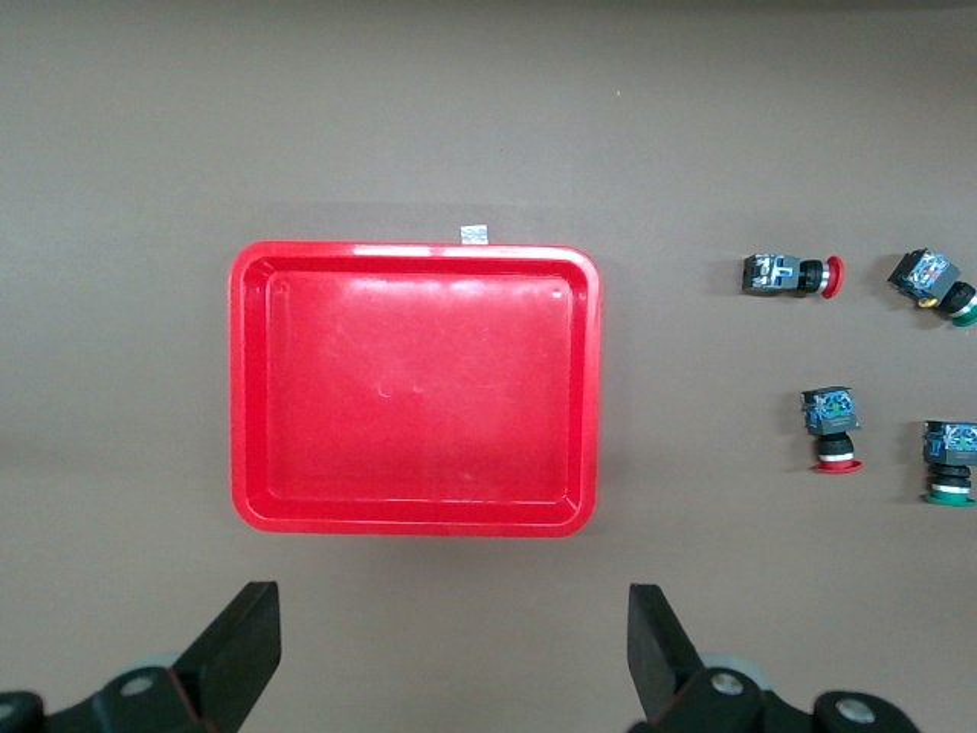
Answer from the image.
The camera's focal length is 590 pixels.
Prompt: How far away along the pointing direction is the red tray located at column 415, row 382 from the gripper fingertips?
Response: About 398 millimeters.

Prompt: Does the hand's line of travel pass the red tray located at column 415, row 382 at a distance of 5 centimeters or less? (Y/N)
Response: N.

